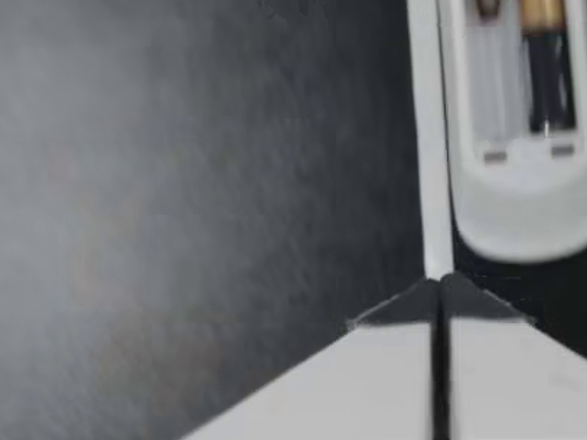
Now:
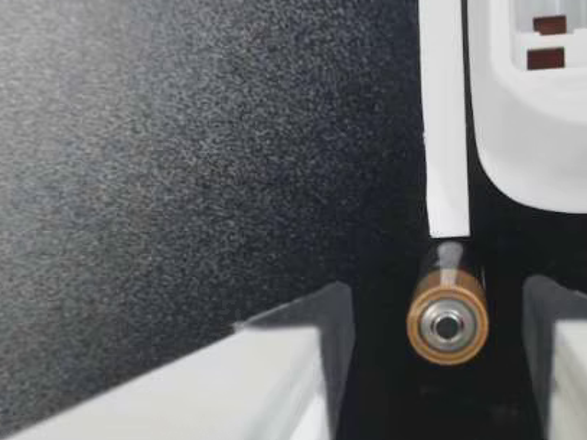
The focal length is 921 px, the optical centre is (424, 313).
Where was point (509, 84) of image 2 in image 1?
[474, 171]
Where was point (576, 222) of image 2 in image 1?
[525, 273]
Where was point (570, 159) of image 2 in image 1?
[515, 220]
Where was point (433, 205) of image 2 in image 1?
[428, 263]
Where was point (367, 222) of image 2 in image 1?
[385, 276]
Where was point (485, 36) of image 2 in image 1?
[458, 145]
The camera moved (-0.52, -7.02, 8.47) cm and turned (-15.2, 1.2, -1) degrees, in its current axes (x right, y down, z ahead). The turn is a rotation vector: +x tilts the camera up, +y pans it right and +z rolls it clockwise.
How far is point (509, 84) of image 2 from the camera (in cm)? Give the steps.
Match in image 1: (474, 171)
Lens distortion: small
Without the rotation = (474, 171) rotated by (15.2, -1.2, 1) degrees = (463, -95)
Shift in y = -95 - 84 = -179 px
Pixels from centre = -95 - 313 = -408 px
Depth = (focal length × move down - pixels from centre × move ahead) / shift = (921 × (-7.02) - (-408) × 8.47) / (-179) = (-6465.42 - (-3455.76)) / (-179) = -3009.66 / (-179) = 16.8 cm
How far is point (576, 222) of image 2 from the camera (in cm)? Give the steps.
Match in image 1: (525, 273)
Lens distortion: small
Without the rotation = (525, 273) rotated by (15.2, -1.2, 1) degrees = (513, 21)
Shift in y = 21 - 222 = -201 px
Pixels from centre = 21 - 313 = -292 px
Depth = (focal length × move down - pixels from centre × move ahead) / shift = (921 × (-7.02) - (-292) × 8.47) / (-201) = (-6465.42 - (-2473.24)) / (-201) = -3992.18 / (-201) = 19.9 cm
